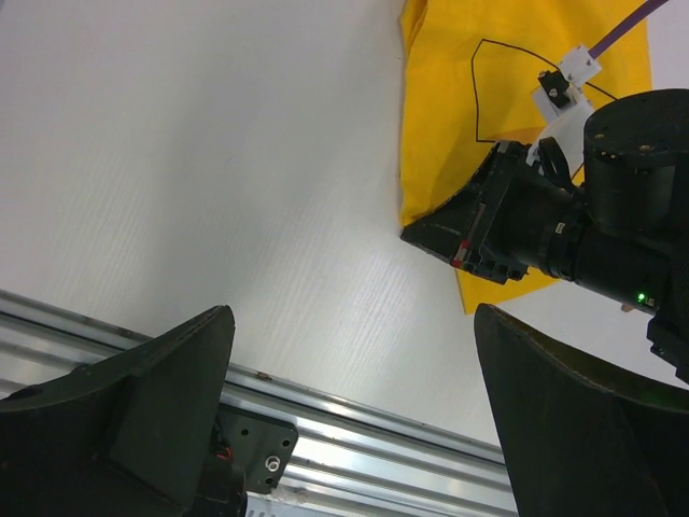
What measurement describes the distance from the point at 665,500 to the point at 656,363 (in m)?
0.55

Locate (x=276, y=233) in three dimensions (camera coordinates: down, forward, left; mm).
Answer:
(-22, 358, 63)

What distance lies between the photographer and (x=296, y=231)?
0.36m

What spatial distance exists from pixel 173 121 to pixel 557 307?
41.1 cm

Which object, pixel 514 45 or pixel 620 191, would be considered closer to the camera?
pixel 620 191

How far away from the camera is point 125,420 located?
0.08 meters

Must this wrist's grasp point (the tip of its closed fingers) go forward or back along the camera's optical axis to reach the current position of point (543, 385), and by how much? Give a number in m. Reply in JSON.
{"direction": "back", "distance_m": 0.055}

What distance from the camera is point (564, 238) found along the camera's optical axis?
0.26 m

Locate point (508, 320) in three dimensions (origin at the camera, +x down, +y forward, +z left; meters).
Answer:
(0.018, 0.120, -0.045)

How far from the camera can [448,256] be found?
0.33 meters

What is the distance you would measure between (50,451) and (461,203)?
31.7 centimetres

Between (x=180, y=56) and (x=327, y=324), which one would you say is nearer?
(x=180, y=56)

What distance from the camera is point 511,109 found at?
0.39m

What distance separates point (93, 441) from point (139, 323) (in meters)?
0.30

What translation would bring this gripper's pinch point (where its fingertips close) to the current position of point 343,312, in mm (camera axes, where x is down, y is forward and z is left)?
(30, 238, 7)

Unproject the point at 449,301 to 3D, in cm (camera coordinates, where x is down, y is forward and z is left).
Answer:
(4.1, 41.3, -9.8)

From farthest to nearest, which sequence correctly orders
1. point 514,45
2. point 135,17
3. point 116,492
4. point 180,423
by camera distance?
point 514,45 > point 135,17 > point 180,423 > point 116,492

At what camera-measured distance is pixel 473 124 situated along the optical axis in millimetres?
384

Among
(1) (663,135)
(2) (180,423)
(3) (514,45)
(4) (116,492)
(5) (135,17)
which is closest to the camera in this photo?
(4) (116,492)

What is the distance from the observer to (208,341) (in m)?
0.12

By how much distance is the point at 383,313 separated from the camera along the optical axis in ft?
1.30

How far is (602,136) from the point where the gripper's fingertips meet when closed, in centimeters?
15.0

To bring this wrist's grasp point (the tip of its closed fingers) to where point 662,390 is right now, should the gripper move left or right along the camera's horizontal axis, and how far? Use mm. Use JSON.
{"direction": "right", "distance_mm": 53}

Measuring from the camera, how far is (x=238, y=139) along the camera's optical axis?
33.6 centimetres

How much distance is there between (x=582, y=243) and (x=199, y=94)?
291 mm

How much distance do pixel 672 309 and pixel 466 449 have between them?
0.31 meters

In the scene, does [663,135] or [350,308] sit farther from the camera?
[350,308]
